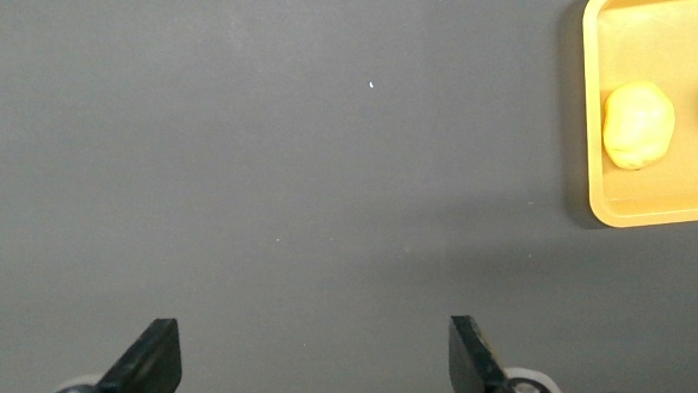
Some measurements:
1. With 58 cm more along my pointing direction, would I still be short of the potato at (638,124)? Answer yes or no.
no
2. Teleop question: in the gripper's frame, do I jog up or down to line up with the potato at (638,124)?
up
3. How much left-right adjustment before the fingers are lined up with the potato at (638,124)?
309 mm right
